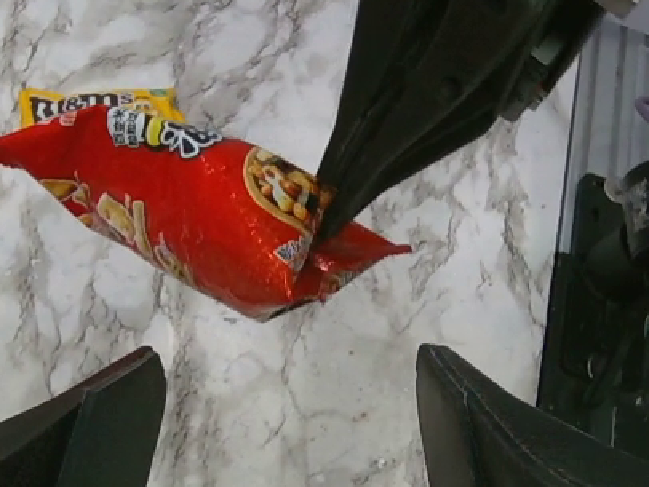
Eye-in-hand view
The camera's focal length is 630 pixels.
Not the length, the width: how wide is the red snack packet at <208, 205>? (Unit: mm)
approximately 50 millimetres
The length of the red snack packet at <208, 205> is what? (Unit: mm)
approximately 120 millimetres
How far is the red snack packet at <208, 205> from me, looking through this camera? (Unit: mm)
approximately 189 millimetres
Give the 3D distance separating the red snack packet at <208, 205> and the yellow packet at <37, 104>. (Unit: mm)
approximately 368 millimetres
